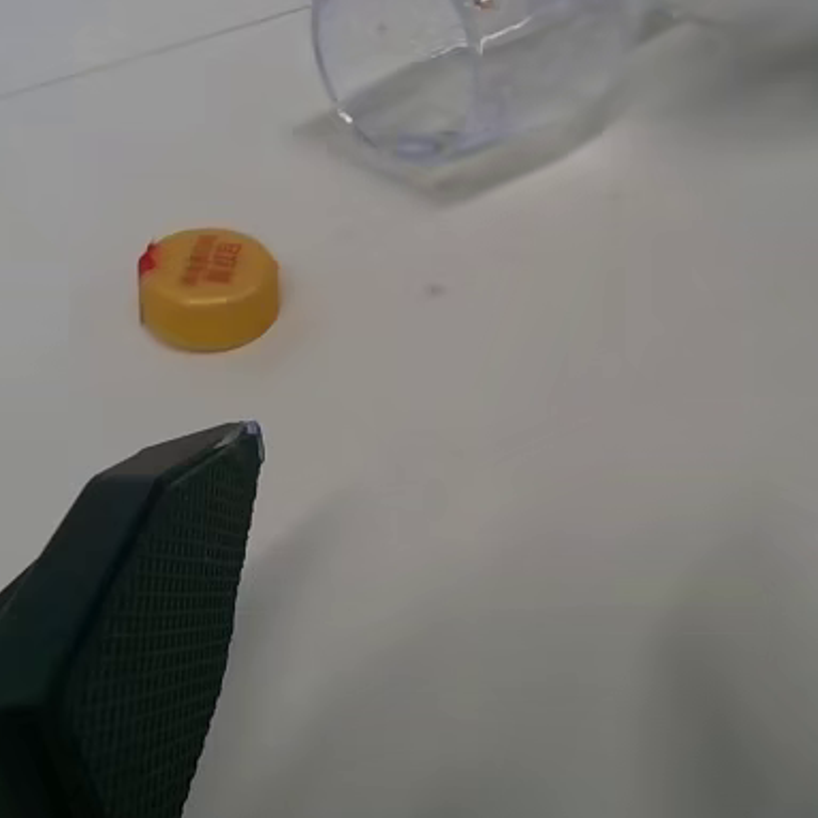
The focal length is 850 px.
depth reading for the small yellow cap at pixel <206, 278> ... 17.3 cm.
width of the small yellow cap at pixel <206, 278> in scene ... 2.8 cm.
